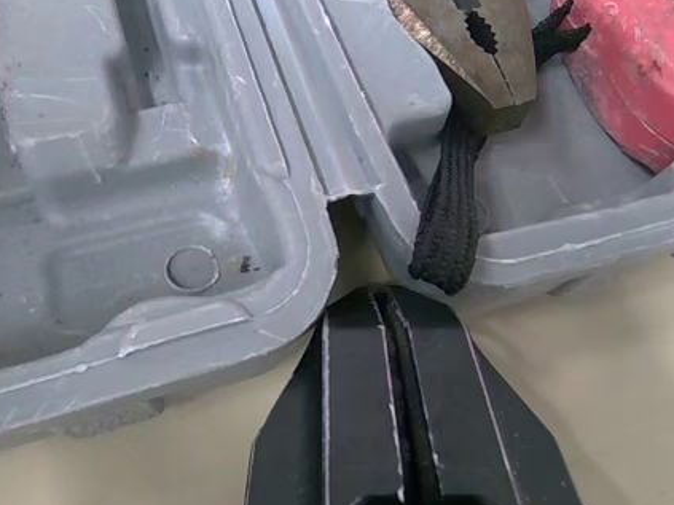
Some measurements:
Prompt: What distance is the spot at pixel <665, 70> from the camera at? Give it in centimeters. Digits only.
Response: 10.7

Prompt: I'd like to know the distance between the spot at pixel <337, 422> and the spot at pixel <665, 70>. Give it in centimeters. Digits only.
Response: 8.4

Prompt: How far back from the lens is the spot at pixel <518, 54>? Give it in centimeters. Digits only.
Response: 10.8

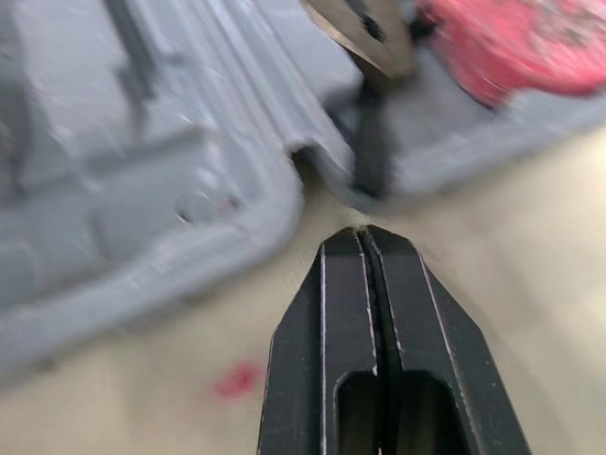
Prompt: What distance is the spot at pixel <534, 143> from the camera at? Give it in centimeters. Digits only.
Response: 10.0

Prompt: I'd like to know the distance between the spot at pixel <46, 172> and the spot at pixel <507, 291>. Give it in centimeters. Digits only.
Response: 10.3

Prompt: How far back from the lens is the spot at pixel <277, 170>? Give it in centimeters. Digits only.
Response: 8.6

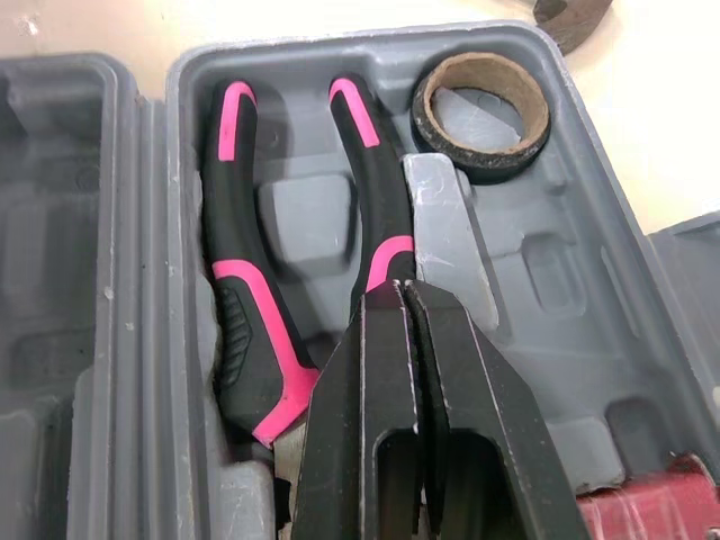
Prompt: What distance is the spot at pixel <624, 266> from the camera at? Give it in centimeters. Digits only.
Response: 10.3

Prompt: I'd like to know the distance between the spot at pixel <89, 208> and the spot at pixel <363, 83>. Give it in centimeters. Digits only.
Response: 8.0

Prompt: How far back from the lens is the spot at pixel <89, 208>? Give it in centimeters. Digits only.
Response: 10.9

